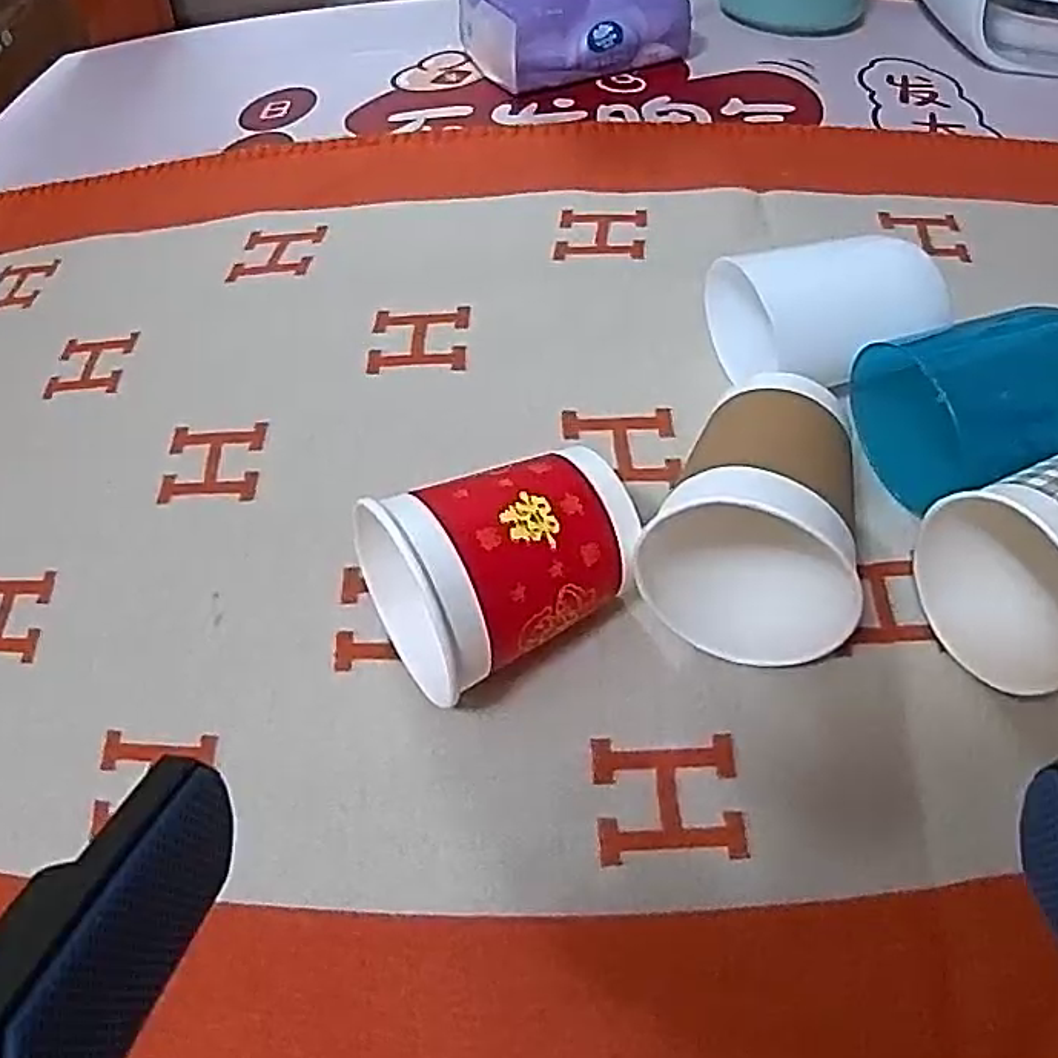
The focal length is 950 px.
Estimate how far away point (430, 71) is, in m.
0.61
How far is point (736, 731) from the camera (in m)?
0.30
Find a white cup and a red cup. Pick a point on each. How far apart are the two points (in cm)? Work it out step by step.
White cup: at (829, 303), depth ~ 35.9 cm
Red cup: at (507, 567), depth ~ 27.6 cm
Offset across the image ~ 15.1 cm
Depth offset = 35.9 - 27.6 = 8.3 cm
Total distance = sqrt(offset across the image**2 + depth offset**2) = sqrt(15.1**2 + 8.3**2) = 17.2 cm
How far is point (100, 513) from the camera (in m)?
0.36
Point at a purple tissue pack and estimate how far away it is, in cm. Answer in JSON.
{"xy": [576, 26], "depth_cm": 56.1}
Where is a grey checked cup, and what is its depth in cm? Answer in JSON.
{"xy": [1052, 556], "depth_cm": 27.4}
